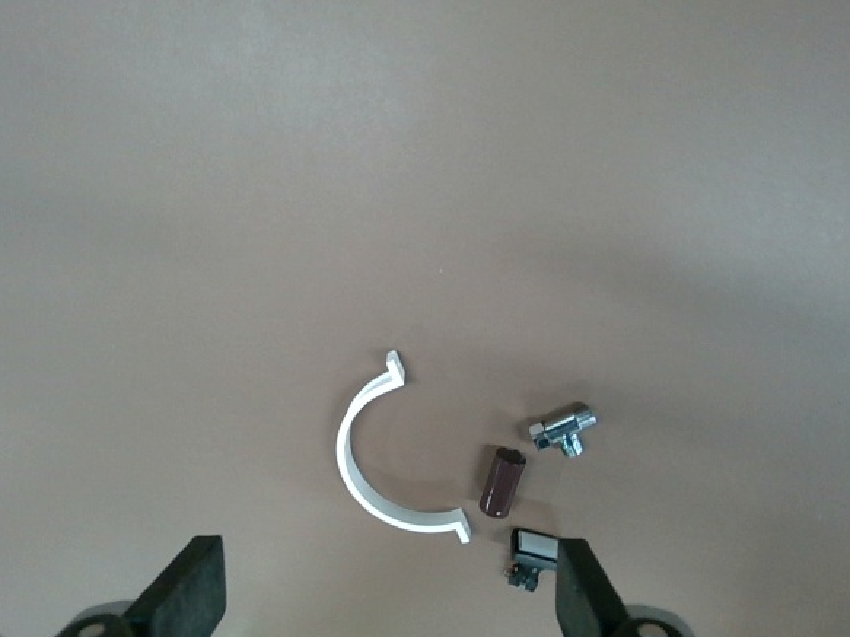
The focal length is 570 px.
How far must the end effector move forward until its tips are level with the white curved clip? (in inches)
14.8 in
